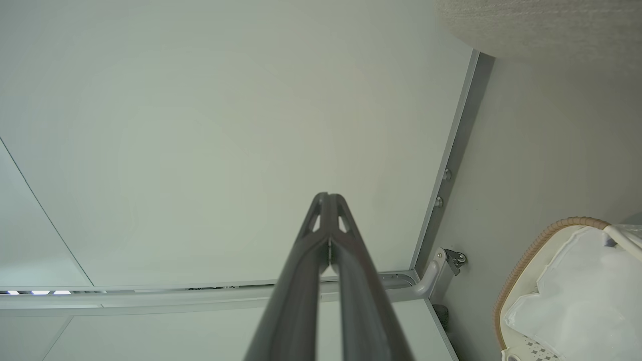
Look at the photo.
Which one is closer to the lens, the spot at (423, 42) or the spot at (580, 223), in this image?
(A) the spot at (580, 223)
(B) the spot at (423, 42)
(A)
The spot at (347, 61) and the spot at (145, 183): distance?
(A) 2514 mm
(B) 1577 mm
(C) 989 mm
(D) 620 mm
(D)
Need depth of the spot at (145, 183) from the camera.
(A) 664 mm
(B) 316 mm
(A)
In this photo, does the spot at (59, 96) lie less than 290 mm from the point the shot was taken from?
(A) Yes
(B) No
(B)
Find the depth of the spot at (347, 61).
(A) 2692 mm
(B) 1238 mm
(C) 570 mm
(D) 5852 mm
(C)
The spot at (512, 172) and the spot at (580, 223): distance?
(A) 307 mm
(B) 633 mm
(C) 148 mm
(A)
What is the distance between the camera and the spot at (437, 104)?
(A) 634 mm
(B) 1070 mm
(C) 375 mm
(A)
